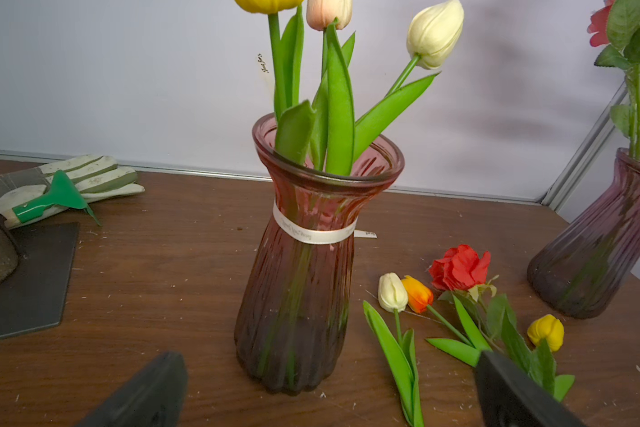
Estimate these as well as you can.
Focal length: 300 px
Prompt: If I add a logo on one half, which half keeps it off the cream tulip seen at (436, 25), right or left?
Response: left

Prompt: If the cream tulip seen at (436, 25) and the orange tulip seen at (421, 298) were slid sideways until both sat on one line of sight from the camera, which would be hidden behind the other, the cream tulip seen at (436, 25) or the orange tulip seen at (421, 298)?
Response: the orange tulip

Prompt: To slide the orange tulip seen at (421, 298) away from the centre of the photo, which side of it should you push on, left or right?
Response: left

